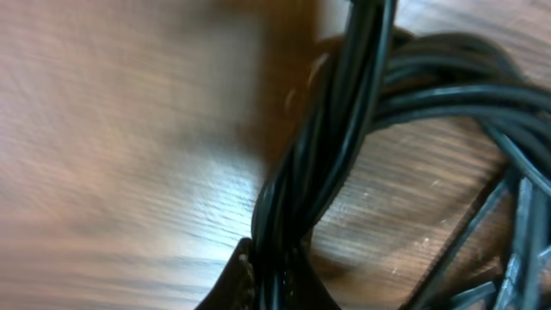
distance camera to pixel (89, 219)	11.8 centimeters
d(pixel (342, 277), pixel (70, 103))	12.5 centimeters
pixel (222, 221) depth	11.3 centimeters
